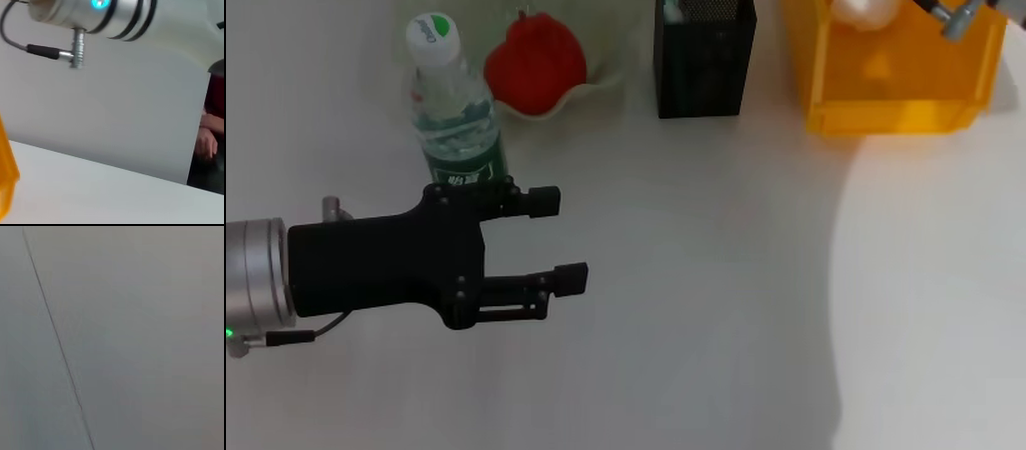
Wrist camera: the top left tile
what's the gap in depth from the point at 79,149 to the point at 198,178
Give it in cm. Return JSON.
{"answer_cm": 132.1}
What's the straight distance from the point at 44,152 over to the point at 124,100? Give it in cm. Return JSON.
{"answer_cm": 14.7}
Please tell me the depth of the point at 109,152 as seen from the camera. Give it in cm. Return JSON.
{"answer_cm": 88.1}
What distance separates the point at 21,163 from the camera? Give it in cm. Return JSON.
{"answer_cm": 77.8}
